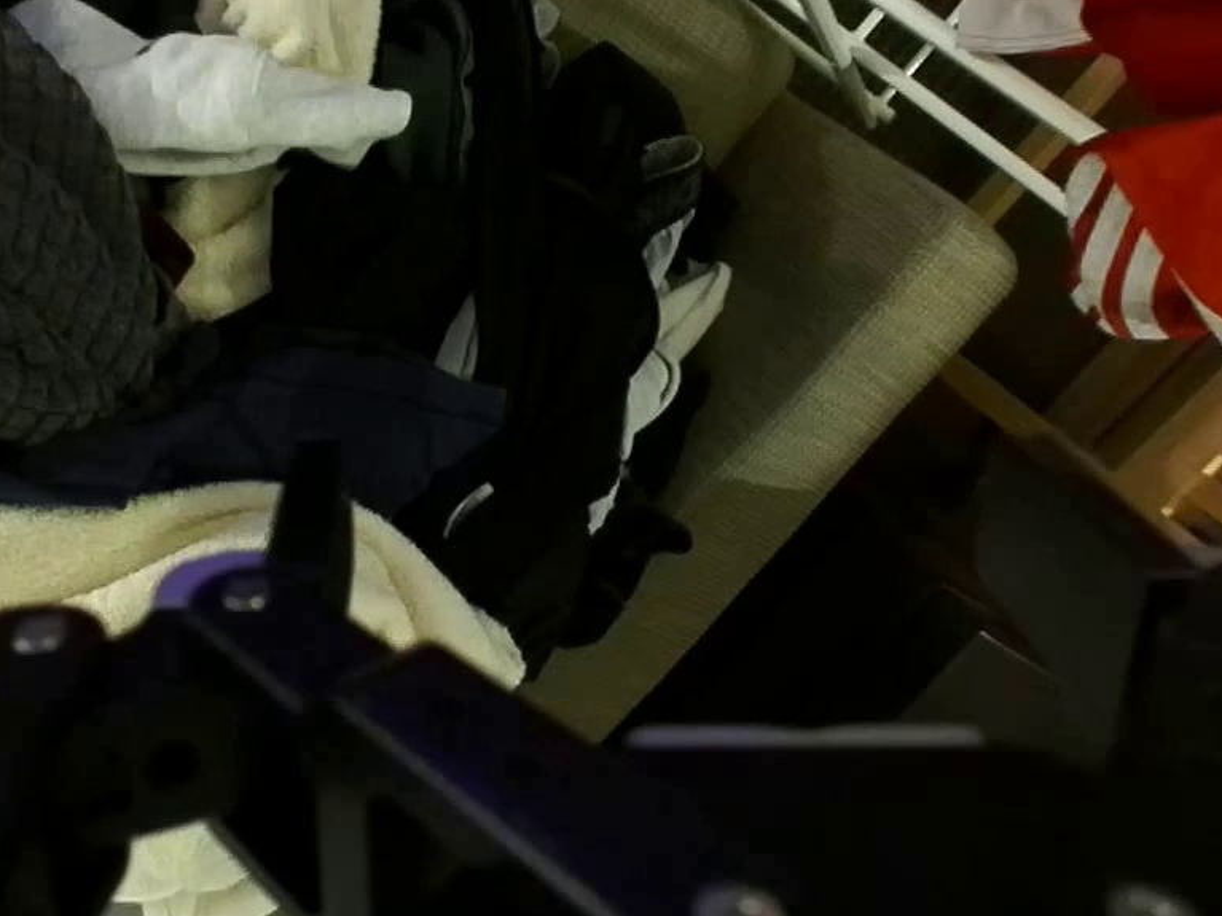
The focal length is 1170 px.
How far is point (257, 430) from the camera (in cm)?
59.8
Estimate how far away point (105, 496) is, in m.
0.51
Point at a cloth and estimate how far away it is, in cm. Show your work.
Location: (206, 107)
Endpoints: (183, 176), (217, 35)
Apparent size = √((217 - 183)² + (176 - 35)²) = 145 px
Physical size ≈ 7.3 cm
Distance from the camera = focal length · physical size / apparent size = 1170 · 7.3 / 145 = 58.9 cm
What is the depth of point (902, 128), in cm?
116.7
